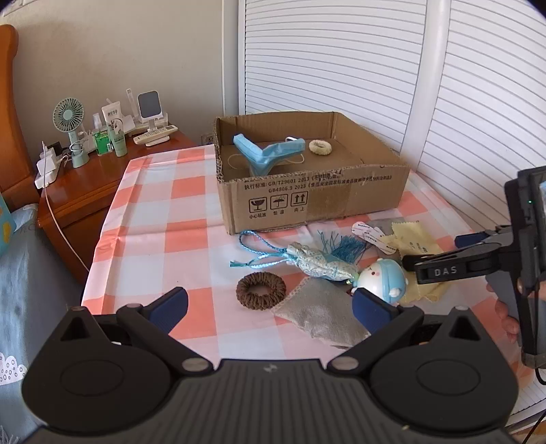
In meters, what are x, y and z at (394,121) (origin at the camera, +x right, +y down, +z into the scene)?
(0.297, -0.258, 0.516)

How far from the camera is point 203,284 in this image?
10.28 inches

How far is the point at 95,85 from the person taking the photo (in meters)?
0.630

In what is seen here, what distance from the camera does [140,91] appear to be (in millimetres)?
759

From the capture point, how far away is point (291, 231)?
0.321 meters

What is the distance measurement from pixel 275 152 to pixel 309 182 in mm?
88

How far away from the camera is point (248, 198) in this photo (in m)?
0.275

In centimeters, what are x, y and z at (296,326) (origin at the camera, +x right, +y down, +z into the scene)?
(2.5, 9.1, 22.6)

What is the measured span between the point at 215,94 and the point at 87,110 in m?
0.534

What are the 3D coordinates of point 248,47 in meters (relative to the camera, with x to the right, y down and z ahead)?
(-0.084, -0.710, 0.807)

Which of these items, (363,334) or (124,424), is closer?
(124,424)

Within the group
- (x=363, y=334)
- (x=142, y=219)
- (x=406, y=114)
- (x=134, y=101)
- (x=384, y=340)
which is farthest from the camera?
(x=134, y=101)

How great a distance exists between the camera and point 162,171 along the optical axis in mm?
432

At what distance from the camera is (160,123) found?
73.4 centimetres

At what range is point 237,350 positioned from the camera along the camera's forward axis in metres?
0.208

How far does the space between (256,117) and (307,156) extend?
125 mm

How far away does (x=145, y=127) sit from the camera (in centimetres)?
72.0

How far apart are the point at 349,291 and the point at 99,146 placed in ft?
2.474

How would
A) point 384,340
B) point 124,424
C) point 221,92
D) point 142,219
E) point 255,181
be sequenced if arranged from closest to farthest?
1. point 124,424
2. point 384,340
3. point 255,181
4. point 142,219
5. point 221,92

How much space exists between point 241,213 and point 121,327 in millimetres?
218

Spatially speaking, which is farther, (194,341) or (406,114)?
(406,114)

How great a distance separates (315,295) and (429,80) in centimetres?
46.7
